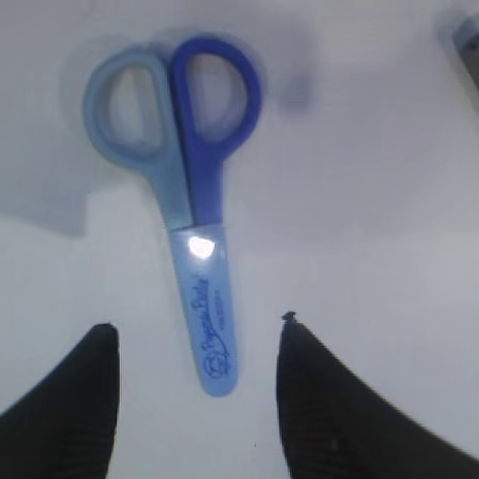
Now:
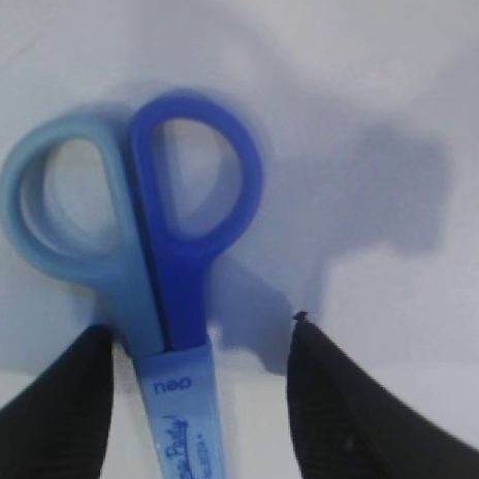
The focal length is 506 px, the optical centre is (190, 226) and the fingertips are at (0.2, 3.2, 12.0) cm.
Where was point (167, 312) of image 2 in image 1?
[194, 195]
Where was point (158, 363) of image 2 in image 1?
[187, 233]
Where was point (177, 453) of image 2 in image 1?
[200, 305]
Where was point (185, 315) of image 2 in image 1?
[207, 198]
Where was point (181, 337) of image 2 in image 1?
[204, 214]
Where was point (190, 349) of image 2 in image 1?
[210, 224]
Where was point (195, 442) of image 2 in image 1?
[213, 296]
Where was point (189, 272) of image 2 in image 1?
[209, 167]
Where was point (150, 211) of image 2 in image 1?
[185, 119]
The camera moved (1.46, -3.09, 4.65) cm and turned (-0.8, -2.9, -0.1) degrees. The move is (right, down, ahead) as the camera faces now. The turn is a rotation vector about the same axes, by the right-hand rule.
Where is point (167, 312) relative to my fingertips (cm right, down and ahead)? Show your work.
Match in image 1: (194, 195)
Lens distortion: small
Corrected for the turn = (194, 195) rotated by (0.8, 2.9, 0.1) degrees = (220, 188)
Shift in y = 188 − 312 = -124 px
Pixels from centre = 188 − 226 = -38 px
Depth = (focal length × move down − pixels from centre × move ahead) ÷ shift = (506 × (-3.09) − (-38) × 4.65) ÷ (-124) = (-1563.54 − (-176.7)) ÷ (-124) = -1386.84 ÷ (-124) = 11.2 cm
Right of the camera = (x − centre x) × depth ÷ focal length = (167 − 190) × 11.2 ÷ 506 = -0.5 cm
Down from the camera = (y − centre y) × depth ÷ focal length = (312 − 226) × 11.2 ÷ 506 = 1.9 cm
From the fingertips = (right, down, depth) − fingertips = (-0.5, 1.9, 11.2) − (0.2, 3.2, 12.0) = (-0.7, -1.3, -0.8) cm
Is that point where the fingertips would close? maybe
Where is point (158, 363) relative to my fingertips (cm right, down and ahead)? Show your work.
Match in image 1: (187, 233)
Lens distortion: small
Corrected for the turn = (187, 233) rotated by (0.8, 2.9, 0.1) degrees = (213, 226)
Shift in y = 226 − 363 = -137 px
Pixels from centre = 226 − 226 = 0 px
Depth = (focal length × move down − pixels from centre × move ahead) ÷ shift = (506 × (-3.09) − 0 × 4.65) ÷ (-137) = (-1563.54 − 0) ÷ (-137) = -1563.54 ÷ (-137) = 11.4 cm
Right of the camera = (x − centre x) × depth ÷ focal length = (158 − 190) × 11.4 ÷ 506 = -0.7 cm
Down from the camera = (y − centre y) × depth ÷ focal length = (363 − 226) × 11.4 ÷ 506 = 3.1 cm
From the fingertips = (right, down, depth) − fingertips = (-0.7, 3.1, 11.4) − (0.2, 3.2, 12.0) = (-0.9, -0.1, -0.6) cm
Is that point where the fingertips would close? yes
